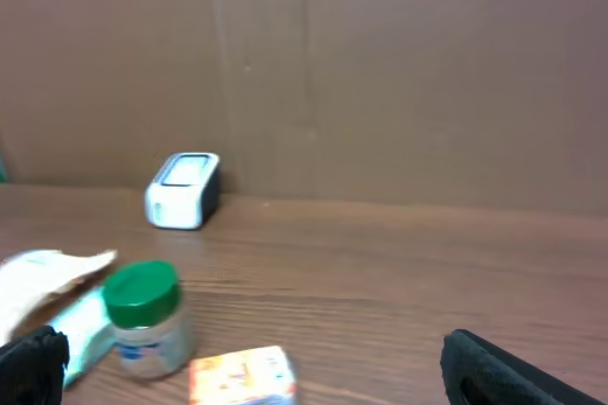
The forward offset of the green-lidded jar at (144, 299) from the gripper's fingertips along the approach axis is 17.0 cm.
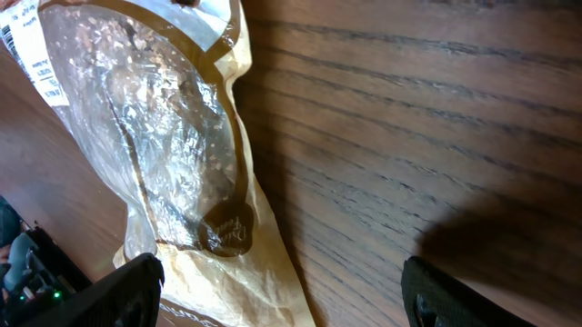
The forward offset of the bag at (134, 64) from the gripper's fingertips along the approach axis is 2.5 cm.
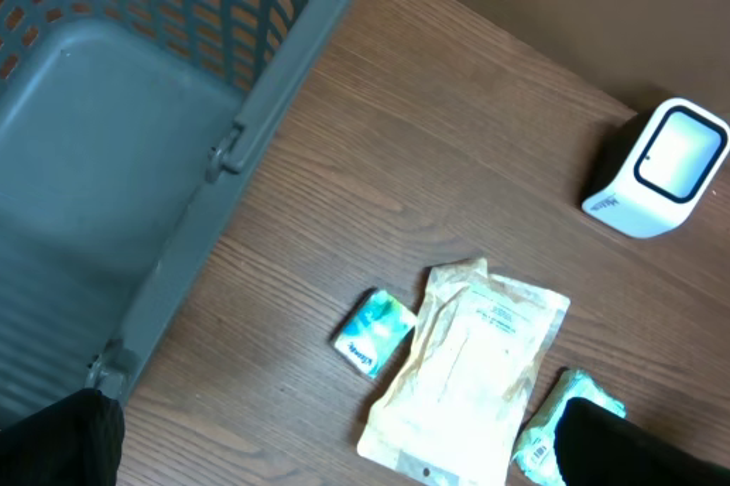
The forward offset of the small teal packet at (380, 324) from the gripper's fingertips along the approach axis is 29.6 cm.
